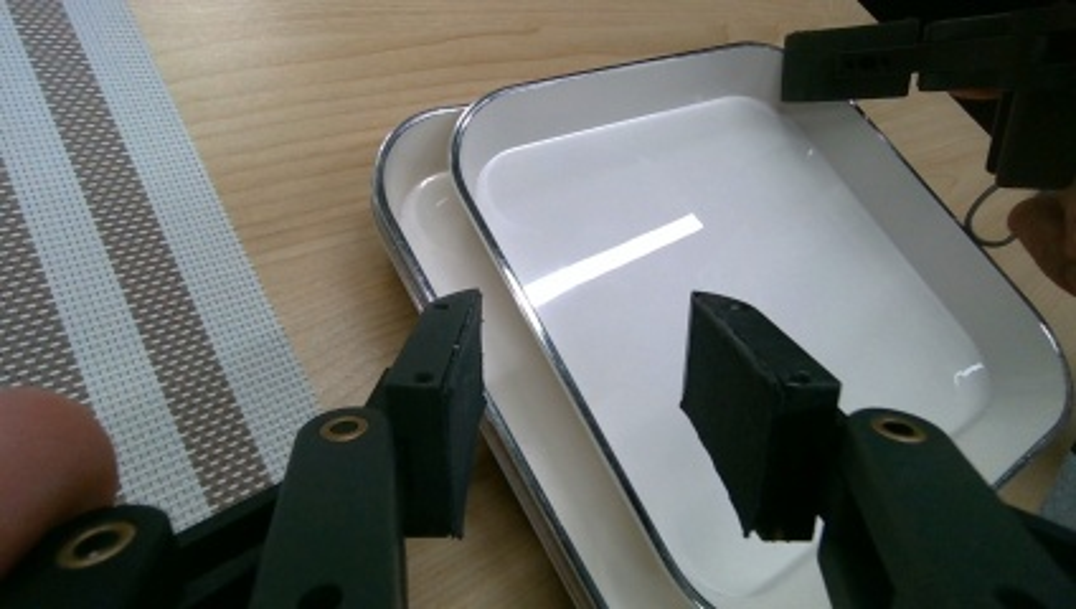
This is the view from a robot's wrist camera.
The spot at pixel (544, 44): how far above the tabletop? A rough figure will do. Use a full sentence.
Relative to the tabletop, the height of the spot at pixel (544, 44) is 0 inches.
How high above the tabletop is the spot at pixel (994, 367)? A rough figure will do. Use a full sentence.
The spot at pixel (994, 367) is 1 inch above the tabletop.
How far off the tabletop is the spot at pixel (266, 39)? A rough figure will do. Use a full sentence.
Relative to the tabletop, the height of the spot at pixel (266, 39) is 0 inches.
